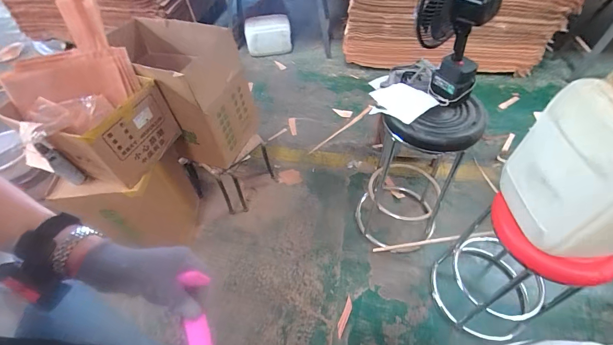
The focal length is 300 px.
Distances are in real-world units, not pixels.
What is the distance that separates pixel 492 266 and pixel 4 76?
206.7cm

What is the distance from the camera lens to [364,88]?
2.318 meters

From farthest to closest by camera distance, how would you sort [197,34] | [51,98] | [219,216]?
[219,216] > [197,34] > [51,98]

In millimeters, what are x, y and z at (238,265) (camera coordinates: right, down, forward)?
(-323, 440, 1431)

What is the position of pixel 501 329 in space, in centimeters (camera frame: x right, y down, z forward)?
(76.2, 61.1, 117.7)

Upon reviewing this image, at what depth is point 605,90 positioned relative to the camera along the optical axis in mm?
584

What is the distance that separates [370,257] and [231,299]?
0.670 meters

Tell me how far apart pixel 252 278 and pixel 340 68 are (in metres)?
1.764

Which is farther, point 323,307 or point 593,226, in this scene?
point 323,307

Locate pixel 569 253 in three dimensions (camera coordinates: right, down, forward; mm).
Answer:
(644, 197, 737)

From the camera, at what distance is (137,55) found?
148.1cm

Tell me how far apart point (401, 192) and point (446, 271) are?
0.451 meters

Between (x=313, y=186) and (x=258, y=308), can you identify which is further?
(x=313, y=186)

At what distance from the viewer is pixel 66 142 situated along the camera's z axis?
0.900 m

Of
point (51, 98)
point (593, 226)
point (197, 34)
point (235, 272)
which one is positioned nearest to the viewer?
point (593, 226)

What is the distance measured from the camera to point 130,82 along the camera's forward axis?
3.469 ft

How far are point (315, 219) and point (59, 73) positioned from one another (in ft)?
3.954

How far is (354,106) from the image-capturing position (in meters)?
2.152

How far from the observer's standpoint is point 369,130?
1.870m

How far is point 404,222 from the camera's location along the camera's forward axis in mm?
1536

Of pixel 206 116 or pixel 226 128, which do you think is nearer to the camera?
pixel 206 116

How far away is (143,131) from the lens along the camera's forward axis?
3.402ft

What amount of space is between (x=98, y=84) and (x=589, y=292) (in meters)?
2.316
